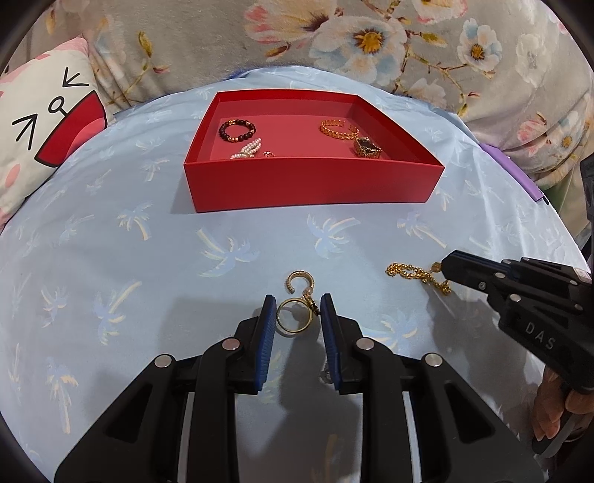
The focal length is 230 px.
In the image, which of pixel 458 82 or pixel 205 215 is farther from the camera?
pixel 458 82

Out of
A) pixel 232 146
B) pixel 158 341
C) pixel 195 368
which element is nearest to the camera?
pixel 195 368

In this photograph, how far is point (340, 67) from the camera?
395mm

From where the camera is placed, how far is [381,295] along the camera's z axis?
14.6cm

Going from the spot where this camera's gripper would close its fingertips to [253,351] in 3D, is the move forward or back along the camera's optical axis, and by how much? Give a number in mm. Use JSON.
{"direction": "back", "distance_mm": 54}

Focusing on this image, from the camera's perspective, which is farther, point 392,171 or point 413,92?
point 413,92

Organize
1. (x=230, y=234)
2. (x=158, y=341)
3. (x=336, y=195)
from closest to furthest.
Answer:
(x=158, y=341) → (x=230, y=234) → (x=336, y=195)

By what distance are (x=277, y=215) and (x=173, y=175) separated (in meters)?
0.133

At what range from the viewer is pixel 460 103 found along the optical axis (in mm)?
432

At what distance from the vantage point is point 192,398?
88mm

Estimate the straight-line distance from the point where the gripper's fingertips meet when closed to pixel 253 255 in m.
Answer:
0.048

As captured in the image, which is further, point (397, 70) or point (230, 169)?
point (397, 70)

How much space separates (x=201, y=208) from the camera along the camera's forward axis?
179mm

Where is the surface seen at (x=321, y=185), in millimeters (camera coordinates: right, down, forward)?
(20, -46, 184)

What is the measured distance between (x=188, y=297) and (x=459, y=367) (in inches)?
7.42

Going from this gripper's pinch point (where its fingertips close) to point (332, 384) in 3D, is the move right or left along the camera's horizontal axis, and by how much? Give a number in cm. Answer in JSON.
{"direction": "right", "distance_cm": 1.9}

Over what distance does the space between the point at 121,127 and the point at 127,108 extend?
0.189 meters

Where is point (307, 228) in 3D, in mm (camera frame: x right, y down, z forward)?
(8, -10, 181)

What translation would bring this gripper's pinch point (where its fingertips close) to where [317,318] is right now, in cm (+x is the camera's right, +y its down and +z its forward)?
(1.3, 1.2, 0.1)

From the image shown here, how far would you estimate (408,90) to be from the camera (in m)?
0.443

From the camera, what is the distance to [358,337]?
83 mm

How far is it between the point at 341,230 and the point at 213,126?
0.730ft

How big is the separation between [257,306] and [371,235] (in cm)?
10.9

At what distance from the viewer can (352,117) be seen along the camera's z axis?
364mm

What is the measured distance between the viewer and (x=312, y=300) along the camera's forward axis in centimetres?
13.9

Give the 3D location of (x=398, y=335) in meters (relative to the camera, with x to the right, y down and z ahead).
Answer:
(0.064, 0.060, 0.127)

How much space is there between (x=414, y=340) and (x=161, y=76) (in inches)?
23.83
